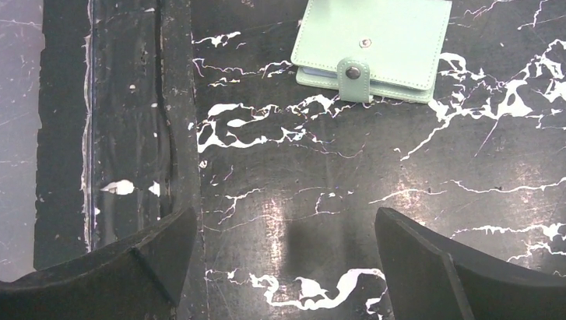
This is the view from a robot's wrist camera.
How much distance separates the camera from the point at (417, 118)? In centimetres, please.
24.9 cm
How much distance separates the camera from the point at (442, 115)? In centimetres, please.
24.5 cm
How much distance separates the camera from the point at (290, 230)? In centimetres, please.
25.0 cm
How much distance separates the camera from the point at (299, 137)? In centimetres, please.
26.4 cm
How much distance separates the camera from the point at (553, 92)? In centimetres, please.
23.3 cm
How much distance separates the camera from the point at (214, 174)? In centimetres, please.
27.2 cm
